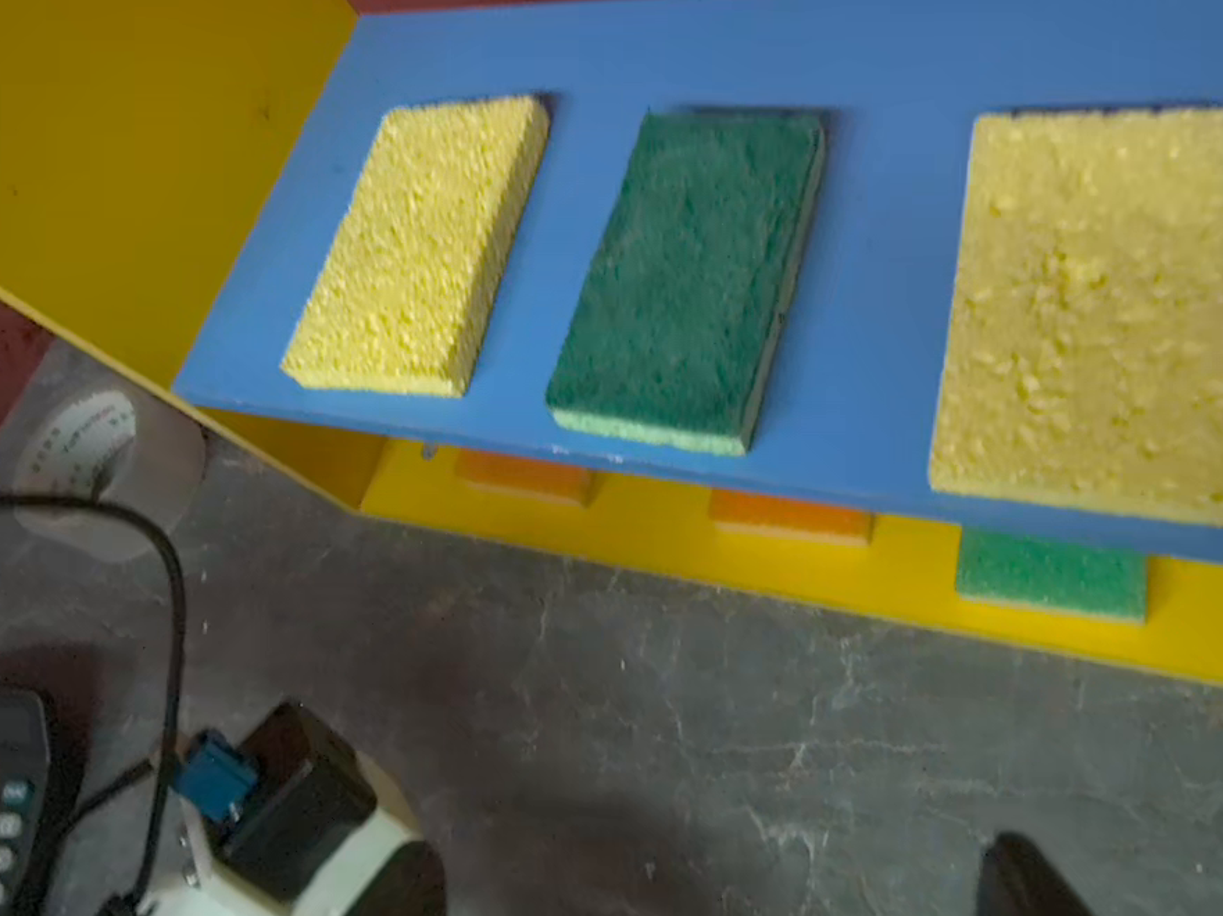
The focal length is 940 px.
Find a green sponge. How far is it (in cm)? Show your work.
Location: (687, 276)
Endpoints: (642, 441), (737, 108)
Span in pixels = sqrt((737 - 642)^2 + (441 - 108)^2) = 346 px
True span: about 11.9 cm
Depth = focal length * true span / span in pixels = 940 * 11.9 / 346 = 32.3 cm
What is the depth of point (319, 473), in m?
0.478
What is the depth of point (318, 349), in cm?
35.4
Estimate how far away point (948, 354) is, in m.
0.274
